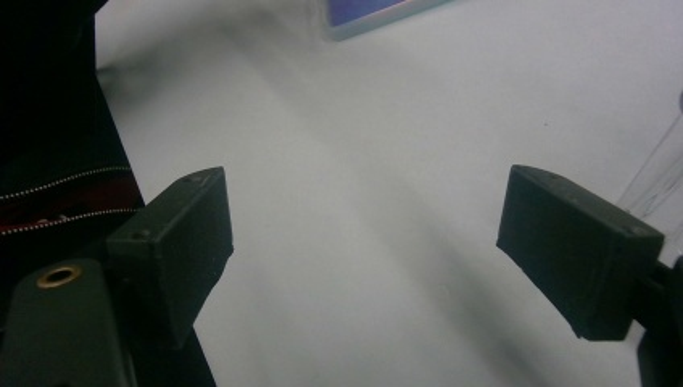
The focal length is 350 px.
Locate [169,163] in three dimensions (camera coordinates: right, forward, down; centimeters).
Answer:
(-11.5, 23.7, -2.1)

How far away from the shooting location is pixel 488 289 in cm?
13.1

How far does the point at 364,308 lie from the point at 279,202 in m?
0.074

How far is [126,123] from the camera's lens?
0.927 ft

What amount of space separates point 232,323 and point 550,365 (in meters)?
0.128

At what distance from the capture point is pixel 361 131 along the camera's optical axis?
0.621 feet

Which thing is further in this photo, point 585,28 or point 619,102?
point 585,28

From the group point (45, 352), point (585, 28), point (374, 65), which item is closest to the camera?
point (45, 352)

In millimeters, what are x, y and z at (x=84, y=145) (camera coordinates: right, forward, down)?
(-210, 285, -40)

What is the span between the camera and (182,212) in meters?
0.077

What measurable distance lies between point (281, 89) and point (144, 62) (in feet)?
0.587

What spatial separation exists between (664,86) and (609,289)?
0.406 feet

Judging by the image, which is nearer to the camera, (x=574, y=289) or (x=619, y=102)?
(x=574, y=289)

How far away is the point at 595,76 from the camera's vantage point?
0.510 feet

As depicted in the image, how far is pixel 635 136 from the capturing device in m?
0.137

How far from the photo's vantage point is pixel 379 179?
6.72 inches

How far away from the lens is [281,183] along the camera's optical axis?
19.3 cm

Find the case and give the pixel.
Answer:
[379,13]
